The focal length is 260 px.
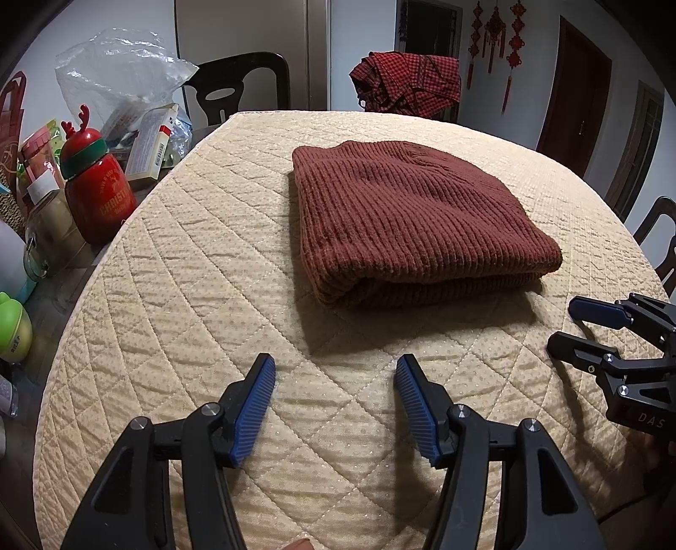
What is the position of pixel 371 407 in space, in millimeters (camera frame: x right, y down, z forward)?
(16, 50, 103)

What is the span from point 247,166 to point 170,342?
0.702ft

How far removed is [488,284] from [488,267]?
0.02 metres

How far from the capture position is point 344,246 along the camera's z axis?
0.11 m

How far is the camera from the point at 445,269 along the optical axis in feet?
0.37

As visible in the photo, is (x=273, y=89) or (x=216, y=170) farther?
(x=273, y=89)

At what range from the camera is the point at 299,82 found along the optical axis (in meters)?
0.73

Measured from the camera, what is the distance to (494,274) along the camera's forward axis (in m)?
0.13

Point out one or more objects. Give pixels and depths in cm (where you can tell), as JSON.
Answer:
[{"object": "quilted worktop cover", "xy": [190, 262], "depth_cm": 15.7}, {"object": "red reindeer bottle", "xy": [97, 191]}, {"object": "clear plastic bag", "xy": [118, 68]}, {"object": "red checked cloth", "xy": [408, 83], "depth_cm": 71.1}, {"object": "folded brown knit garment", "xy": [414, 220], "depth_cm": 12.1}]

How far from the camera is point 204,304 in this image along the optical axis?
136 millimetres

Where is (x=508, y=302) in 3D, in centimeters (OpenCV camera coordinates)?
(11.1, 0.8, 13.9)

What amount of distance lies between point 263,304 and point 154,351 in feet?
0.23

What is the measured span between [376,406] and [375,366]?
1.9 centimetres

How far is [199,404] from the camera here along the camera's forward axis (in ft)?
0.33

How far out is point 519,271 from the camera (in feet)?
0.39

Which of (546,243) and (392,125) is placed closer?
(546,243)

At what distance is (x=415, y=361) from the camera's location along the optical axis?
103 millimetres

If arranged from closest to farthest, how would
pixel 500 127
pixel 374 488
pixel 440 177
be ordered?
1. pixel 374 488
2. pixel 440 177
3. pixel 500 127
